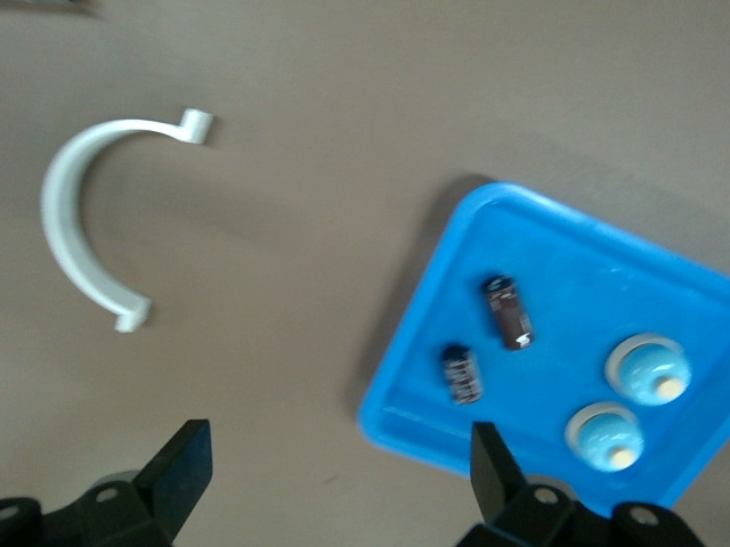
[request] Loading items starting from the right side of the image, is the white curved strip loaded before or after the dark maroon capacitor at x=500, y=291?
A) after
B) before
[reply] A) after
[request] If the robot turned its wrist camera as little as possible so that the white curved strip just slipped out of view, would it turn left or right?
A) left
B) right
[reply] B) right
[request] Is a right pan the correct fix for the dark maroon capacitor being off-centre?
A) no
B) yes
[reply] B) yes
